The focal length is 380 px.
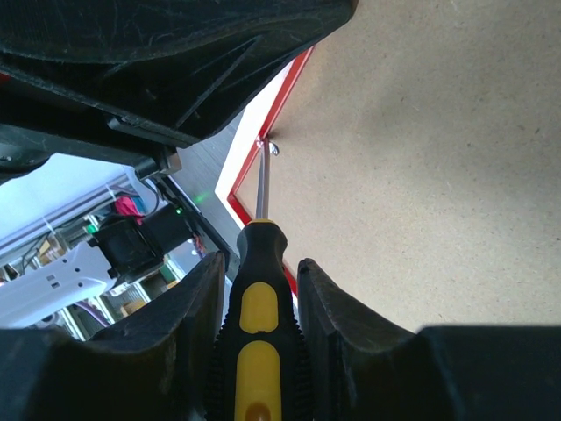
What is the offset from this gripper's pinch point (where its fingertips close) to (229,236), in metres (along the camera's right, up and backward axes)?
(-0.059, -0.013, -0.337)

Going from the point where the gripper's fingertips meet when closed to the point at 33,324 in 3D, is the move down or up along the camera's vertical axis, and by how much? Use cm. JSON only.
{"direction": "down", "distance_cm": 10.7}

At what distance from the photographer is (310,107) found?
200 mm

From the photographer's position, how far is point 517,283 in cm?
15.2

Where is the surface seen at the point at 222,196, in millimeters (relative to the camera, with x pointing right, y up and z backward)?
(-56, 13, -360)

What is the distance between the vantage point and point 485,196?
0.14 m

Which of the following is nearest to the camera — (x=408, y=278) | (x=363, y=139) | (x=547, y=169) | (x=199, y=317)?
(x=199, y=317)

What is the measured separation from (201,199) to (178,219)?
72 millimetres

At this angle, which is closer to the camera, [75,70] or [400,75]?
[75,70]

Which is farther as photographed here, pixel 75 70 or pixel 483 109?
pixel 483 109

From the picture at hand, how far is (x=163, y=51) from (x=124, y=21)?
1.2 cm

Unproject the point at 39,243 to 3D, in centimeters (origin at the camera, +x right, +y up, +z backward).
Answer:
(-52.3, -7.1, -79.8)

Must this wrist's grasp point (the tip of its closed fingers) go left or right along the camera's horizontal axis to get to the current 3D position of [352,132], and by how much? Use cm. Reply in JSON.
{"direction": "right", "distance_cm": 4.2}

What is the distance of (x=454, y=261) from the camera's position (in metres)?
0.17

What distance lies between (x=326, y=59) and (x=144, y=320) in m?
0.14

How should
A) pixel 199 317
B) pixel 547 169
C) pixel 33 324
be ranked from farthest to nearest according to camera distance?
pixel 33 324 > pixel 547 169 > pixel 199 317

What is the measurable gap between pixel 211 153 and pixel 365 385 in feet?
1.12

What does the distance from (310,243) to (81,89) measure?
0.668 feet

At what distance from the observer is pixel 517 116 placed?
0.391 ft

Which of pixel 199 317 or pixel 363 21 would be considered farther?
pixel 363 21

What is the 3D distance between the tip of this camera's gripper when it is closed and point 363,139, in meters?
0.08

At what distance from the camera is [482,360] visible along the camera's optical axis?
0.03m

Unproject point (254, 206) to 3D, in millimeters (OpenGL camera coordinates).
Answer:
(-23, 3, -330)

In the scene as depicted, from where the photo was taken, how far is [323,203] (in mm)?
239

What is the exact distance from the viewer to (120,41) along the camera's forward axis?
9.9 cm

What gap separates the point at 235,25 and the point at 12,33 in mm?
63

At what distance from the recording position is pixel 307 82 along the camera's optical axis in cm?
19.1
